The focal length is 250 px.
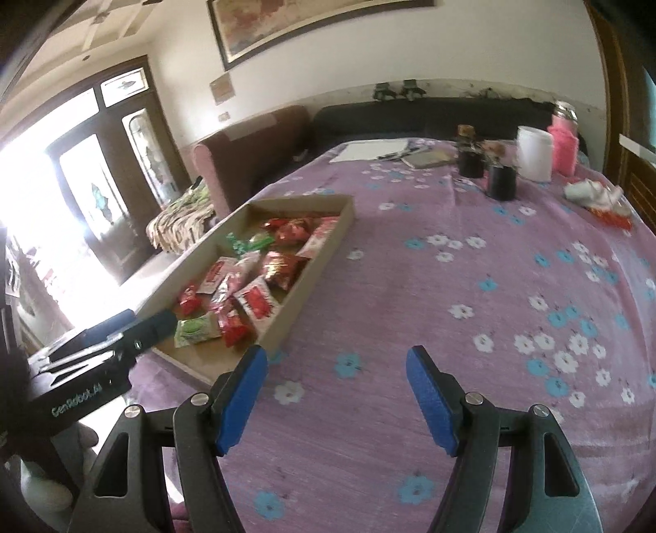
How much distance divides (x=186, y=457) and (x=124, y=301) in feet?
8.970

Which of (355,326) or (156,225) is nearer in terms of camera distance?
(355,326)

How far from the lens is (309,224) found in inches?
14.21

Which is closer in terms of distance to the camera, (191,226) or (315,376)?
(315,376)

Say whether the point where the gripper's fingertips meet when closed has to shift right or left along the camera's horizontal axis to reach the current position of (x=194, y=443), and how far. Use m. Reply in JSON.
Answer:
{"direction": "left", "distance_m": 0.039}

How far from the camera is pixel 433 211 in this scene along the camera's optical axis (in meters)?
0.337

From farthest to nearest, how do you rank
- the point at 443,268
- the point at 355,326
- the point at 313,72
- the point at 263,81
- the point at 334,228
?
the point at 263,81, the point at 313,72, the point at 334,228, the point at 443,268, the point at 355,326

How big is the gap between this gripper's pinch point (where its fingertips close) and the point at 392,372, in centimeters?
7.6

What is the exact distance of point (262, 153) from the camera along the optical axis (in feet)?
4.627

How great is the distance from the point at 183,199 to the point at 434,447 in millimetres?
2748

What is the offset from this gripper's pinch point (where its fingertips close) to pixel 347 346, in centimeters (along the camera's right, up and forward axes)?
(1.0, -1.8, 8.1)

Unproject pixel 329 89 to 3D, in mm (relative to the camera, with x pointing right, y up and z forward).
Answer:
(-38, 1457, 1500)

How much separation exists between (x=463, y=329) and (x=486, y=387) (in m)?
0.057

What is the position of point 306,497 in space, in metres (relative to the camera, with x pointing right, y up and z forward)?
(-0.018, -0.140, 0.120)

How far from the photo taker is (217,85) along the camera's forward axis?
1753 mm

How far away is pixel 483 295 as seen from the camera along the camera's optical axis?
214mm

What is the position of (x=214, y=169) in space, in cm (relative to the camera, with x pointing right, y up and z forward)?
(-66.6, 62.7, 119.3)

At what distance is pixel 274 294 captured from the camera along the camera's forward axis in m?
0.271

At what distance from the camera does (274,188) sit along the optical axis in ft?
1.734

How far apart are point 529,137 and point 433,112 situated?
3.733 feet

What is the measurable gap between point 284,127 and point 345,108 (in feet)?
1.445

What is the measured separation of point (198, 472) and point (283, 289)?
0.237 meters

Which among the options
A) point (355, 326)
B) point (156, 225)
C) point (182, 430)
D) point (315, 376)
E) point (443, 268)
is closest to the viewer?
point (182, 430)

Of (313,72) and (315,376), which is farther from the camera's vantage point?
(313,72)

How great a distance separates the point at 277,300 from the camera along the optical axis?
0.263 m

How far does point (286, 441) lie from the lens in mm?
154

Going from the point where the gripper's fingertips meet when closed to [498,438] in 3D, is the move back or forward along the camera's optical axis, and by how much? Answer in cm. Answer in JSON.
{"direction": "back", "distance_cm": 7.8}
